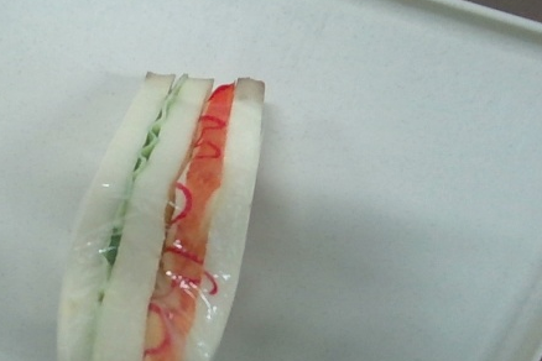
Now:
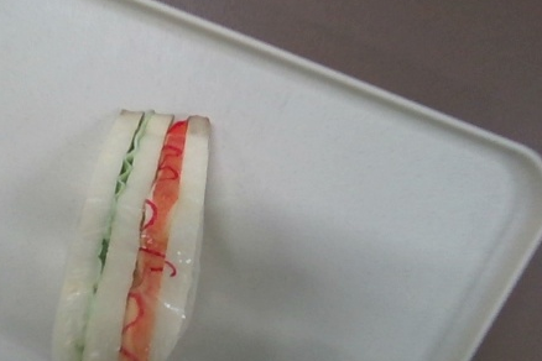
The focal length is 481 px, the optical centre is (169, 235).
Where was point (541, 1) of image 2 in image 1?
out of view
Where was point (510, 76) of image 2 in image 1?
out of view
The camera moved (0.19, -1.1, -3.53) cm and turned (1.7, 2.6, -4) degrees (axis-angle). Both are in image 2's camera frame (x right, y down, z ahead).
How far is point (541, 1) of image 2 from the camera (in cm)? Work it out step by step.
Same point in image 1: out of view, so can't triangulate
Depth by eye ~ 22.6 cm
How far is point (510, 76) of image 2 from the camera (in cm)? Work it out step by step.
Same point in image 1: out of view, so can't triangulate
Depth by eye ~ 23.4 cm
